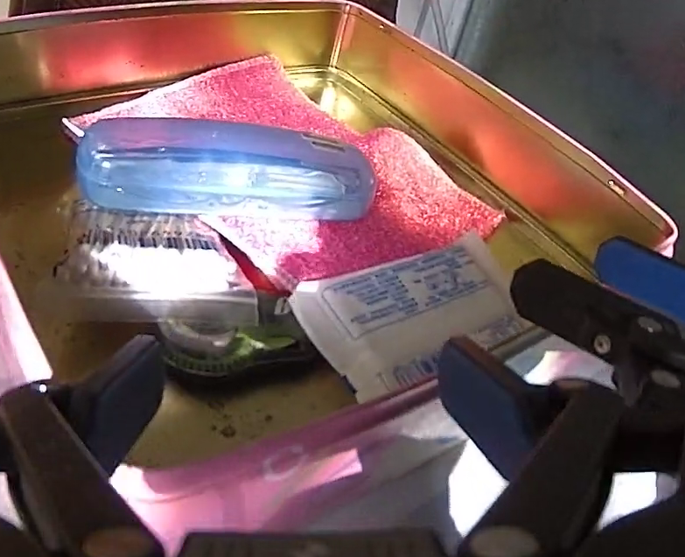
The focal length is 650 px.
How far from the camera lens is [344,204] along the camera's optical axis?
313 millimetres

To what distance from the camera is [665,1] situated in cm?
44.0

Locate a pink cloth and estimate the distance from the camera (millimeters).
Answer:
[383, 202], 351 millimeters

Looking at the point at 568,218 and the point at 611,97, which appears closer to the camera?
the point at 568,218

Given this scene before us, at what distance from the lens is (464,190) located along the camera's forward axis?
0.42m

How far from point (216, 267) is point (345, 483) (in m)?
0.11

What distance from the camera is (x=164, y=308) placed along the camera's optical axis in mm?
242

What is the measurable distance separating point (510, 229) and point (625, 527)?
1.144 feet

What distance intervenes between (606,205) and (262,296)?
0.20 meters

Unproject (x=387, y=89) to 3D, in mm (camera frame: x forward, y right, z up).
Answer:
(463, 34, 137)

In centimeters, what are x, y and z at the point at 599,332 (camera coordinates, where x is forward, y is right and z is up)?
(16.6, 6.9, -1.6)

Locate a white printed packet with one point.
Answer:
(401,312)

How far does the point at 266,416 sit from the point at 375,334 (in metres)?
0.05

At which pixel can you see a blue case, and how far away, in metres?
(221, 167), 0.289 metres

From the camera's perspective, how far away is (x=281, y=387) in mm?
256

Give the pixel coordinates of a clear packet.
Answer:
[156, 264]

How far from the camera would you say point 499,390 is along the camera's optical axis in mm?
120

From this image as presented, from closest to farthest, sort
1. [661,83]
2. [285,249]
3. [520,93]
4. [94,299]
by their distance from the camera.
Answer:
[94,299], [285,249], [661,83], [520,93]

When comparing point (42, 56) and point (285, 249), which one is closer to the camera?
point (285, 249)

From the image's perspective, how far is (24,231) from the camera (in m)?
0.29

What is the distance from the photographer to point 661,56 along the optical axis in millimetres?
461
